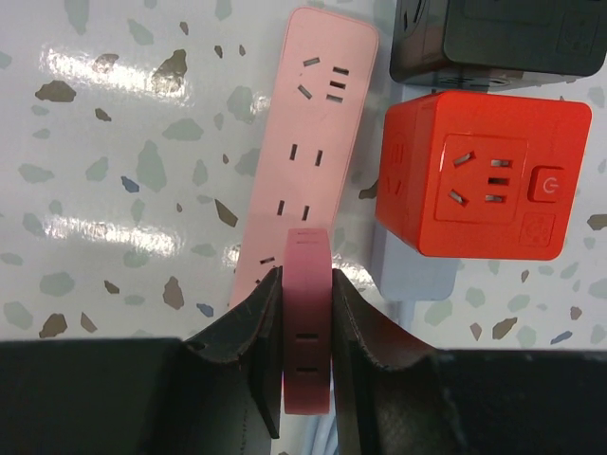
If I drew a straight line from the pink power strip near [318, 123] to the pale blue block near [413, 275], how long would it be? 0.096 m
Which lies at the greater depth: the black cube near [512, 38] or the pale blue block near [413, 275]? the pale blue block
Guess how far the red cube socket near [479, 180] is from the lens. 0.132 m
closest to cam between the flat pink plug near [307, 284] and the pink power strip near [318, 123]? the flat pink plug
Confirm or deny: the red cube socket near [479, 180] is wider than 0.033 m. yes
